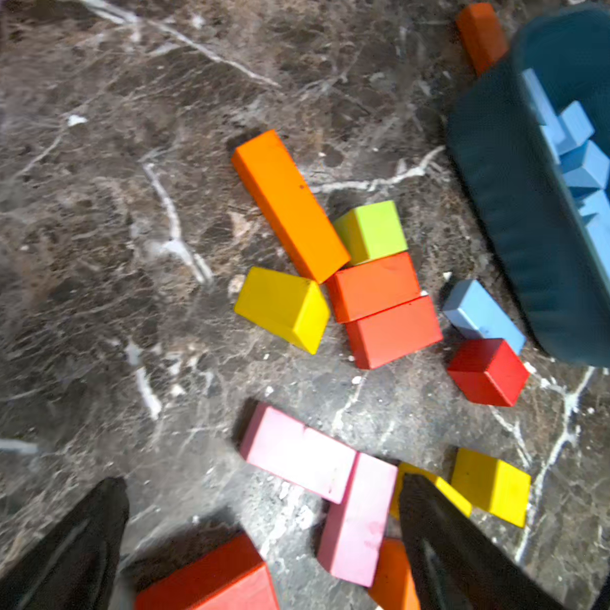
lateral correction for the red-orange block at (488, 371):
right
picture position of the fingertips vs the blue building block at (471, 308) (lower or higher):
lower
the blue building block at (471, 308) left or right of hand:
right
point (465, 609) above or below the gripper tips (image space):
below
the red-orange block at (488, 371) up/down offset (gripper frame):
0.047 m down
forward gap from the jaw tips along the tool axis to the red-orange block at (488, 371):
0.108 m
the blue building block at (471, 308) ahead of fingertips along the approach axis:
0.144 m
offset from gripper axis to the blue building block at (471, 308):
0.147 m right and 0.025 m down
